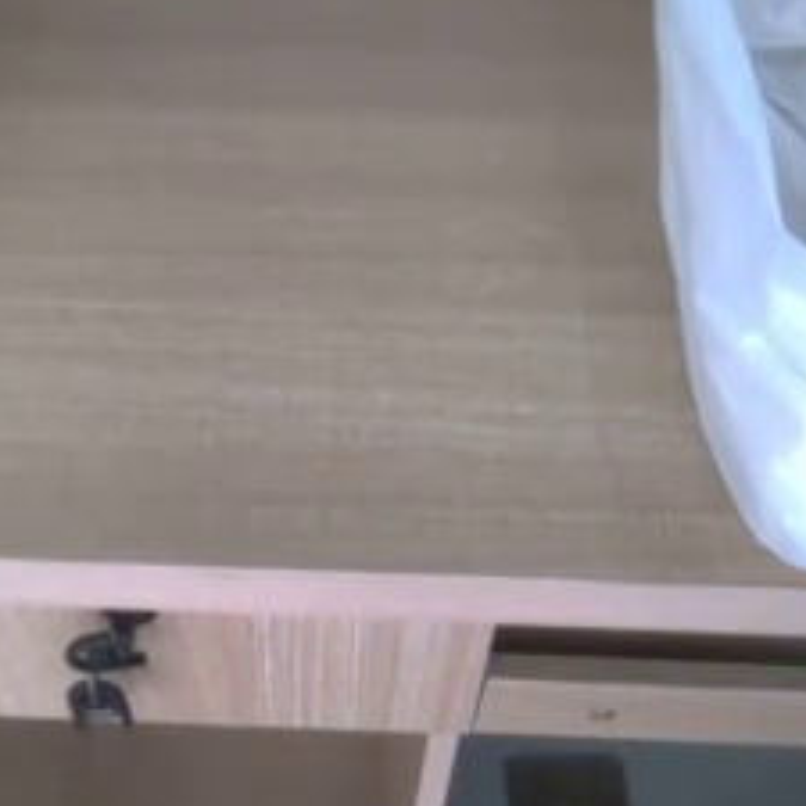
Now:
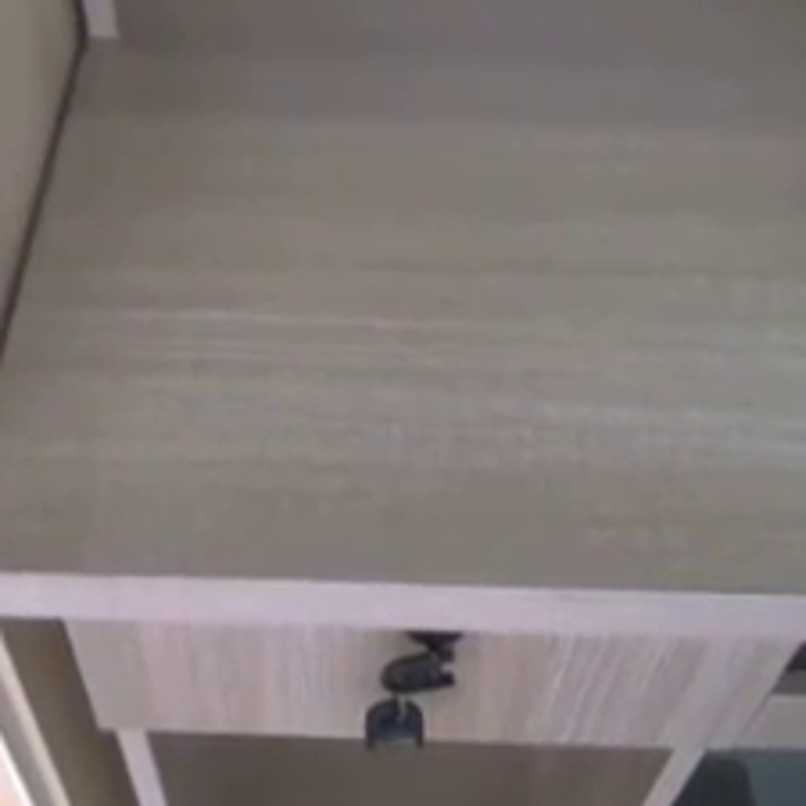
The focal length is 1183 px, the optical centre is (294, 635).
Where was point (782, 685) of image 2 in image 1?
[495, 669]
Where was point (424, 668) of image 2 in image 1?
[108, 646]
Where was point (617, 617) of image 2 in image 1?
[280, 594]
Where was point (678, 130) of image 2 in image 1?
[426, 120]
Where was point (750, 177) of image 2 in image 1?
[489, 166]
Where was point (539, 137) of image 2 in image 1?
[285, 126]
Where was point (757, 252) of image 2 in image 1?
[480, 239]
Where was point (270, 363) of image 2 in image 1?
out of view
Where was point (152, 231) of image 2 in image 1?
out of view
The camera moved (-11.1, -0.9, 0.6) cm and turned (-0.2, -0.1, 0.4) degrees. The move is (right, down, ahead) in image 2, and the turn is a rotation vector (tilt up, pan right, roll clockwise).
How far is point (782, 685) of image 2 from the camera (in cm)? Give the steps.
In image 1: (495, 669)
Lens distortion: small
Without the rotation = (495, 669) rotated by (0.2, 0.1, -0.4) degrees = (497, 663)
Disparity in x = 497 - 782 = -285 px
Pixels from centre = 497 - 294 = 203 px
Depth = (focal length · move right - pixels from centre · move ahead) / disparity = (1183 · (-11.1) - 203 · 0.6) / (-285) = (-13131.3 - 121.8) / (-285) = -13253.1 / (-285) = 46.5 cm
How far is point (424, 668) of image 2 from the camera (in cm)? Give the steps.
In image 1: (108, 646)
Lens distortion: small
Without the rotation = (108, 646) rotated by (0.2, 0.1, -0.4) degrees = (110, 643)
Disparity in x = 110 - 424 = -314 px
Pixels from centre = 110 - 294 = -184 px
Depth = (focal length · move right - pixels from centre · move ahead) / disparity = (1183 · (-11.1) - (-184) · 0.6) / (-314) = (-13131.3 - (-110.4)) / (-314) = -13020.9 / (-314) = 41.5 cm
